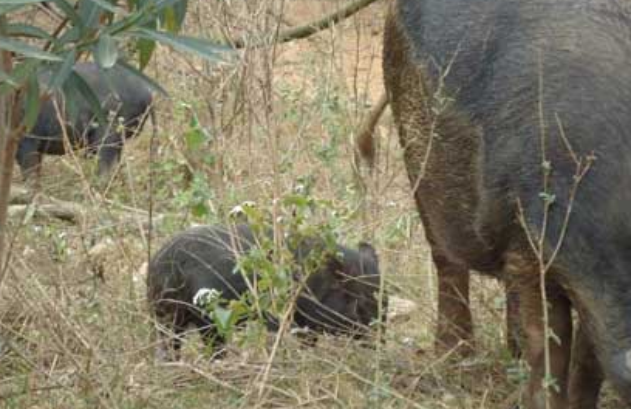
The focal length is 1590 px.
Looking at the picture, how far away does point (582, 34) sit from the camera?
504 centimetres

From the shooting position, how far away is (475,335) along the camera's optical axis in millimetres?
6114

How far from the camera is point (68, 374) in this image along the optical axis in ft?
16.3

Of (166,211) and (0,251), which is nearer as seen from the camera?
(0,251)

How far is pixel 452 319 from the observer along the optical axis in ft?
19.8

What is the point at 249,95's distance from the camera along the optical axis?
711 centimetres

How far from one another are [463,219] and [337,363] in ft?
2.17

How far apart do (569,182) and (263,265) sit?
1091mm

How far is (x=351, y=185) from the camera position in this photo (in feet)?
25.6

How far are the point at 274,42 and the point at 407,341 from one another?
166 centimetres

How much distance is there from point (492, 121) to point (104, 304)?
1.50 metres

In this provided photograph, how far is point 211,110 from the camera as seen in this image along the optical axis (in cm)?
635

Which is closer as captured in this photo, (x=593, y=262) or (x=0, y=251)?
(x=0, y=251)

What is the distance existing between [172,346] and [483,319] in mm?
1253

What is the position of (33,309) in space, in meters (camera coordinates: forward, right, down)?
(4.93, -0.87, 0.32)

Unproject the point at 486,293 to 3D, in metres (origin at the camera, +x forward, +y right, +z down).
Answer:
(6.51, 0.70, 0.37)

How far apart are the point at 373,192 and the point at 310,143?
2.31 metres

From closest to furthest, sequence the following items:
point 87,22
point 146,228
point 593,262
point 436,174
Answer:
point 87,22 → point 593,262 → point 436,174 → point 146,228

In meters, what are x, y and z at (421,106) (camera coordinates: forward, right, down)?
(5.74, 0.38, -0.36)

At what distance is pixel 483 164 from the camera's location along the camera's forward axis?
523cm

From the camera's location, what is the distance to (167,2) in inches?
133

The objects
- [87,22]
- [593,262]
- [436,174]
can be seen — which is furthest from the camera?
[436,174]

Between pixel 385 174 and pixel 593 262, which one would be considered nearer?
pixel 593 262
